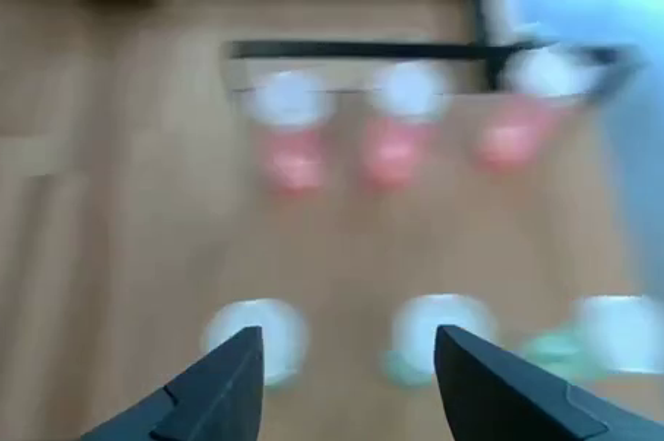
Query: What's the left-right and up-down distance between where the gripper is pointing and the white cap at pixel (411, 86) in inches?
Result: right by 1.1 in, up by 2.2 in
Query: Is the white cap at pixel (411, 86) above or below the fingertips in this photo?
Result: above
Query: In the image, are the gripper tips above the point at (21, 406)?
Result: yes
